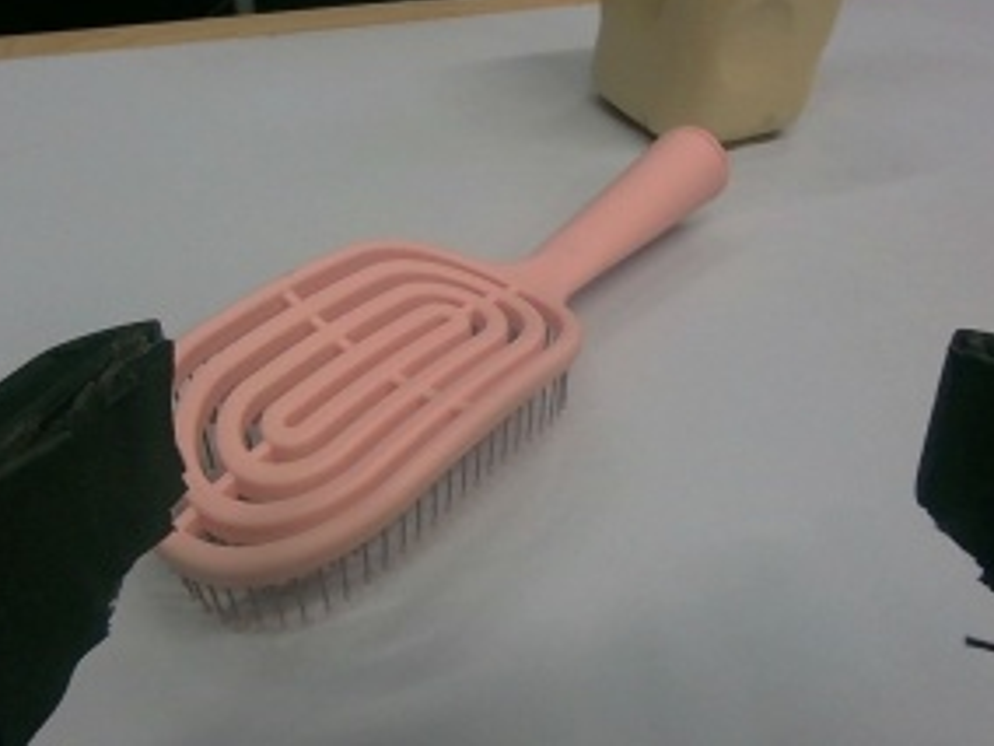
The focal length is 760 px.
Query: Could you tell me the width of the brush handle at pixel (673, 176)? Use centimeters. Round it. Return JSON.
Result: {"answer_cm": 2}
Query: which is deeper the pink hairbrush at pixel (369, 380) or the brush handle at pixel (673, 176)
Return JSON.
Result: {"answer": "brush handle"}
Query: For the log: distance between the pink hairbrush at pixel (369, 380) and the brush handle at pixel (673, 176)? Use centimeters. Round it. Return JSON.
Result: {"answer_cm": 14}
